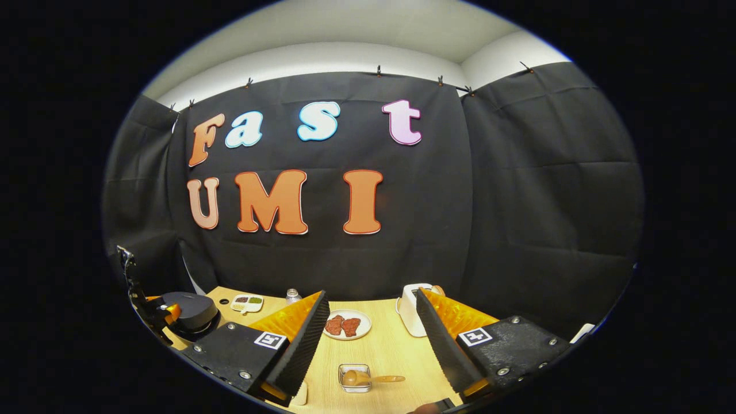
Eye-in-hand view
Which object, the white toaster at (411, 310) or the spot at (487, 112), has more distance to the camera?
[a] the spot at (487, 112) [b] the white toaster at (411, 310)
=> [a]
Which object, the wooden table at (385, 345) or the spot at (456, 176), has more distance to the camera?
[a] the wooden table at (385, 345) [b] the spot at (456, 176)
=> [b]
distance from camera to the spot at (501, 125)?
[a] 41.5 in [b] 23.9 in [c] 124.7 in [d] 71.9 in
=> [b]
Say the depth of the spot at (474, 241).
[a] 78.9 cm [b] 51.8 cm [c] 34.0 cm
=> [a]
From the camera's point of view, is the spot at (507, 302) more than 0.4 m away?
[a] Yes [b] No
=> [a]
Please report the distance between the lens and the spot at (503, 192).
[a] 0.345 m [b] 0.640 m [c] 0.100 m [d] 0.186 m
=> [b]
